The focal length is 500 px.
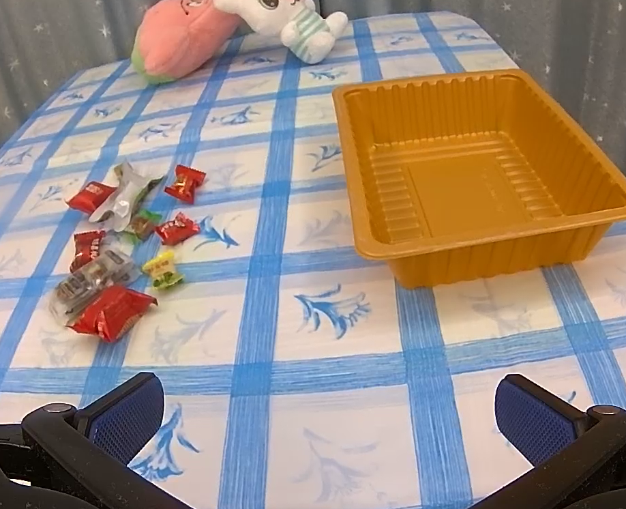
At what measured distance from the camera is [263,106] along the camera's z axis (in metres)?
0.64

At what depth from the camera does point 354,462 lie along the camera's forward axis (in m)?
0.28

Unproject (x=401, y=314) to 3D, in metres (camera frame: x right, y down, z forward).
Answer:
(0.062, 0.043, 0.357)

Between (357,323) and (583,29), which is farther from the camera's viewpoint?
(583,29)

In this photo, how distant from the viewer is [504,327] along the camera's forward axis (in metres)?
0.33

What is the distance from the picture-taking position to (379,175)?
48.9 cm

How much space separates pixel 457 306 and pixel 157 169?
0.38m

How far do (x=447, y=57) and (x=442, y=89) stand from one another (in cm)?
23.2

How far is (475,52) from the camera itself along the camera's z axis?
27.54 inches

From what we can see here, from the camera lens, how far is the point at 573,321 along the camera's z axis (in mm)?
324

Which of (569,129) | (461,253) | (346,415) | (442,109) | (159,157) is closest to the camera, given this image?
(346,415)

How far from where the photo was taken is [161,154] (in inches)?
23.32

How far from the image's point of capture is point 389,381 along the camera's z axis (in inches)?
12.51

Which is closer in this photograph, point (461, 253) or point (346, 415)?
point (346, 415)

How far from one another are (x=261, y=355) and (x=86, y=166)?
40.4cm

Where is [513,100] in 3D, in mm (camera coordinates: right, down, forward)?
(212, -164, 498)

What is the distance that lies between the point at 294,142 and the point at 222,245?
17.5cm

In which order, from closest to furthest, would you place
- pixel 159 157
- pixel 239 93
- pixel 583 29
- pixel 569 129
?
pixel 569 129 < pixel 159 157 < pixel 239 93 < pixel 583 29

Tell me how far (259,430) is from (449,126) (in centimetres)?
37.2

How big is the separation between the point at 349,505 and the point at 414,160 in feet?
1.14

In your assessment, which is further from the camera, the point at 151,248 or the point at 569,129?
the point at 151,248

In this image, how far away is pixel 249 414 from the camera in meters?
0.31

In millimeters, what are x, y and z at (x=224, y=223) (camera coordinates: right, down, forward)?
(-82, -29, 471)
